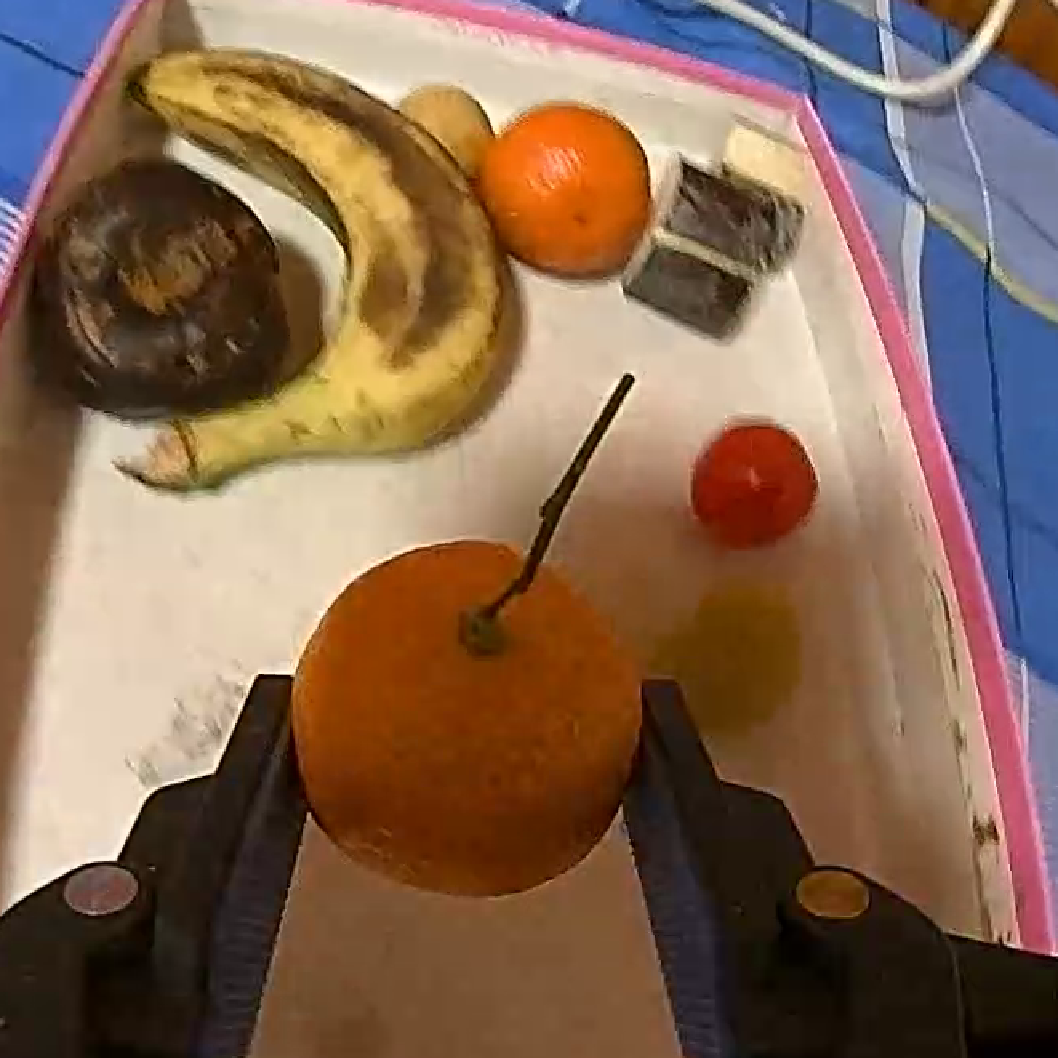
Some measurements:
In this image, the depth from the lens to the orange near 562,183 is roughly 20.6 centimeters.
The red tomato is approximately 2.5 centimeters in width.
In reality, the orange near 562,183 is 3.8 centimeters wide.
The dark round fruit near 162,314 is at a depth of 16.6 centimeters.
